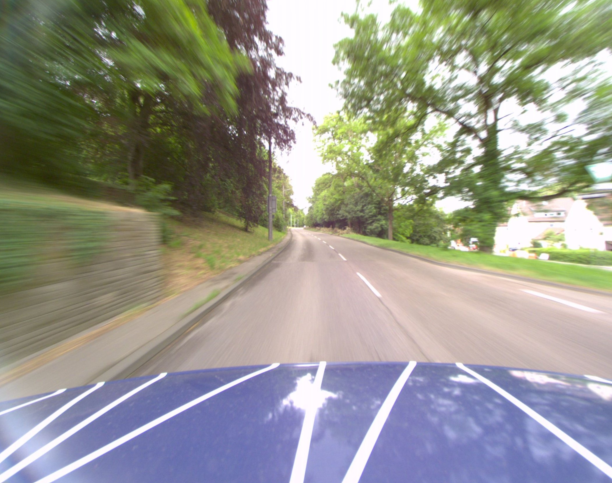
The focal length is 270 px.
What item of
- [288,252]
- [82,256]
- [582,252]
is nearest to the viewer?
[82,256]

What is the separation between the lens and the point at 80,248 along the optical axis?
397 centimetres

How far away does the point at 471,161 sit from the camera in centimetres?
1377

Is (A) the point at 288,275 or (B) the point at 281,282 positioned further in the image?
(A) the point at 288,275

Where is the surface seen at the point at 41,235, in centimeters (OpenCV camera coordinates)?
(-325, -9, 354)

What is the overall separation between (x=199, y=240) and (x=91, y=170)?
6.33 m

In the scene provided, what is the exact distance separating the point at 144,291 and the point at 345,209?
3502 cm

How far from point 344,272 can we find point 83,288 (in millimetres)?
7046

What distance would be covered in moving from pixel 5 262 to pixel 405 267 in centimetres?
986

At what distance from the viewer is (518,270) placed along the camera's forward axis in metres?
7.86

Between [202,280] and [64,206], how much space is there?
3.55m

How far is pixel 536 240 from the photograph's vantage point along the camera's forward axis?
154ft

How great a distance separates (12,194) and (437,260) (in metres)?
11.8

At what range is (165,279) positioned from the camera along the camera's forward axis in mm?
6909

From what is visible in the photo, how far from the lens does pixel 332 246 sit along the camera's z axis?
2067cm

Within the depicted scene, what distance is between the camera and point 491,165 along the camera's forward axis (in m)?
11.9

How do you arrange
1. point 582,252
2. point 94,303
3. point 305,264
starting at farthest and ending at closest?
1. point 582,252
2. point 305,264
3. point 94,303

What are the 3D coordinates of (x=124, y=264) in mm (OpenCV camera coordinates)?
(-3110, 392, 4869)

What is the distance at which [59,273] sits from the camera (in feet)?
12.2

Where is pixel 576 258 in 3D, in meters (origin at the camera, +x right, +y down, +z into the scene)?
(36.77, 2.35, 33.70)

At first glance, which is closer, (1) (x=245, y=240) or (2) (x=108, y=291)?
(2) (x=108, y=291)

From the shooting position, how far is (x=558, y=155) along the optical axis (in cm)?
1261

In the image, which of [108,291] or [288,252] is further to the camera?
[288,252]
